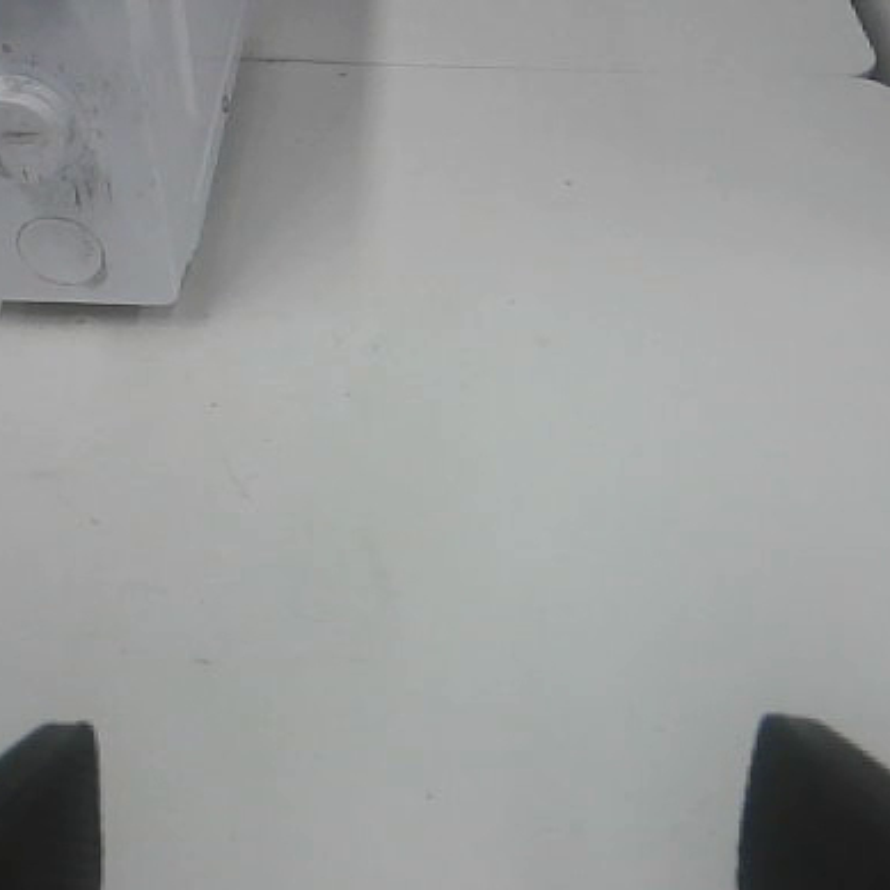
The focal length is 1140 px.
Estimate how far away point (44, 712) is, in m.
0.40
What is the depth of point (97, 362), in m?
0.52
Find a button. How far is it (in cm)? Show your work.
Position in the image: (60, 250)
Opposite edges: (19, 251), (104, 251)
Size in the image = 104 - 19 = 85 px
Physical size ~ 3.6 cm
Depth = focal length * physical size / size in the image = 1140 * 3.6 / 85 = 48.3 cm
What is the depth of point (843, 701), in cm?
41.0
